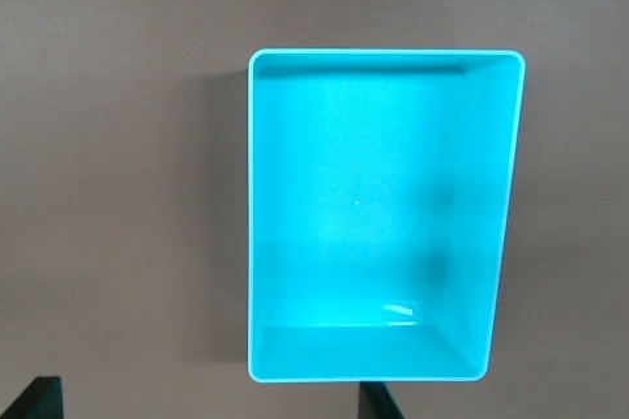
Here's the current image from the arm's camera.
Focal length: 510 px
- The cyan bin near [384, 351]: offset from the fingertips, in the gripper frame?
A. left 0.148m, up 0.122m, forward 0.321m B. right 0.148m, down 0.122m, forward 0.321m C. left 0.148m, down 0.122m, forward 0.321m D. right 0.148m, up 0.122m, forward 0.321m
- B.
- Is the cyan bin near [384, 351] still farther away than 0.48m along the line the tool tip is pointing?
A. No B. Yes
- A.
